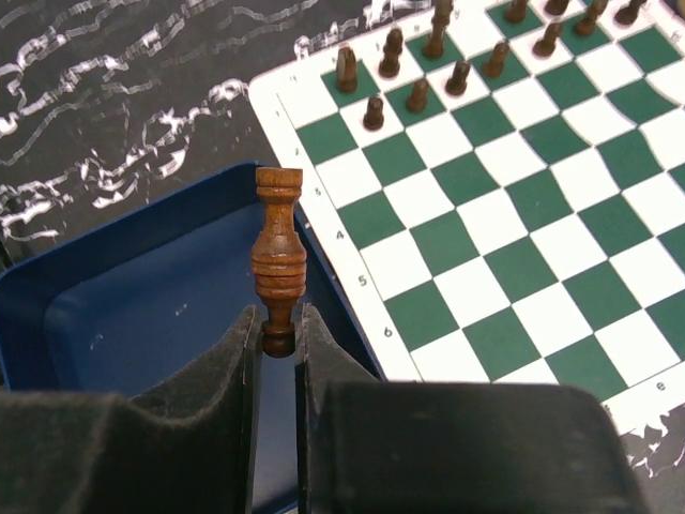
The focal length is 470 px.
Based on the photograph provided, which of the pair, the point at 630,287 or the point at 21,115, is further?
the point at 21,115

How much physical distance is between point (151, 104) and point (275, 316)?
29.4 centimetres

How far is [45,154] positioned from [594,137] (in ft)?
1.359

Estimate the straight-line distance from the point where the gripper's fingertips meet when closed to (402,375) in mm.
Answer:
165

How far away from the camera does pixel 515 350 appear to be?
0.299 m

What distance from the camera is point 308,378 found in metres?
0.085

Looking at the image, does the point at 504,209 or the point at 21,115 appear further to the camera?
the point at 21,115

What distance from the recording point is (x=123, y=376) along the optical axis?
0.939ft

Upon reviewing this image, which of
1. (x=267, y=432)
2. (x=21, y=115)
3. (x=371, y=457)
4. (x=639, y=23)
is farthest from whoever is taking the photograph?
(x=639, y=23)

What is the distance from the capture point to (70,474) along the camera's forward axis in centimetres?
3.0

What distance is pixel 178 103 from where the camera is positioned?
36.0cm

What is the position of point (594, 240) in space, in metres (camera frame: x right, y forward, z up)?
(0.168, 0.325, 0.011)

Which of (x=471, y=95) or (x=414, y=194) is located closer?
(x=414, y=194)

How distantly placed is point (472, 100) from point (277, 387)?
0.836 feet

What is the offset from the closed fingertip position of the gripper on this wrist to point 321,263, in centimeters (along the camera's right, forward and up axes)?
(0.7, 13.5, 1.5)

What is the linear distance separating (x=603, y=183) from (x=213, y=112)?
0.950ft

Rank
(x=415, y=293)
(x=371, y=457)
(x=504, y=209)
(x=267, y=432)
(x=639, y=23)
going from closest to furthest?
(x=371, y=457) < (x=267, y=432) < (x=415, y=293) < (x=504, y=209) < (x=639, y=23)

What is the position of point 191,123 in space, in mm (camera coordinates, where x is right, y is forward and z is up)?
(-119, 353, 104)

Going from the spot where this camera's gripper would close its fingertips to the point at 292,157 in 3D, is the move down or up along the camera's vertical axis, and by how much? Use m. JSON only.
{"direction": "up", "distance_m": 0.092}

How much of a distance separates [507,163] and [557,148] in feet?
0.126

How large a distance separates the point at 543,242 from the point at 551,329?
5.9cm

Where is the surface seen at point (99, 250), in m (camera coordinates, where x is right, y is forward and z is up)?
(-0.153, 0.279, 0.004)

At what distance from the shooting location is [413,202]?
13.05 inches

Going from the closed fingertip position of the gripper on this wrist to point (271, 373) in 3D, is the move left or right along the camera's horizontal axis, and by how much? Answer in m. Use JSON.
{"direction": "left", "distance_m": 0.025}

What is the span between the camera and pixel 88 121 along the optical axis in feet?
1.162

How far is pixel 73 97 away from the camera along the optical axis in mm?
361

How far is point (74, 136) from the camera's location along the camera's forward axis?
0.349 metres
